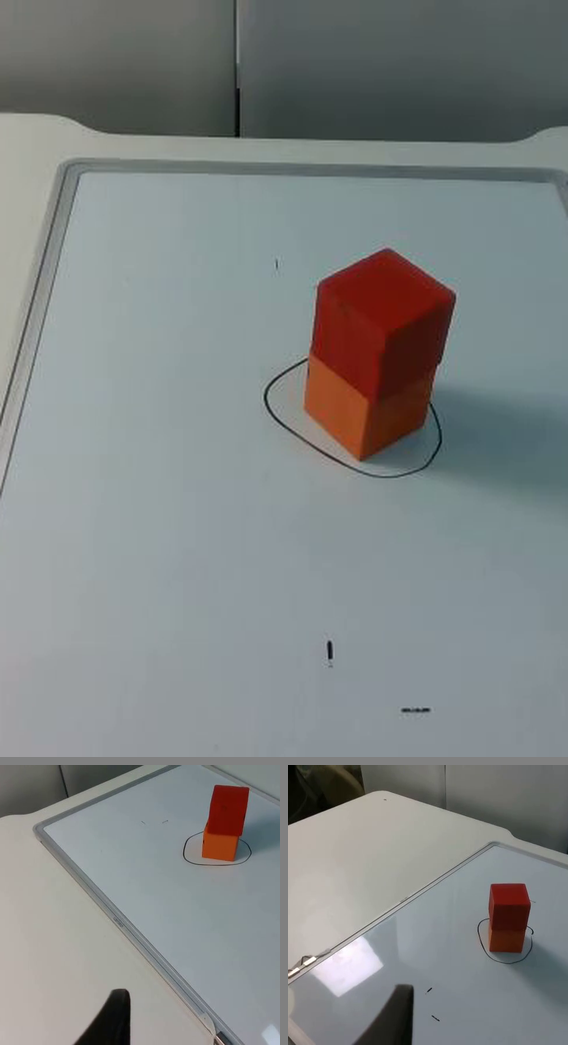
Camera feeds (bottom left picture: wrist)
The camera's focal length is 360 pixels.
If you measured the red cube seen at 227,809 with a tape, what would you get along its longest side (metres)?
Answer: 0.069m
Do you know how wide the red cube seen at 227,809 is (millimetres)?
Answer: 49mm
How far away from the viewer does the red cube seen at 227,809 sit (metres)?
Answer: 0.499m
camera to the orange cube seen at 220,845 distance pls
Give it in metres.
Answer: 0.539m
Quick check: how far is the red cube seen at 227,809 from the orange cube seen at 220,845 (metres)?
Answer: 0.059m
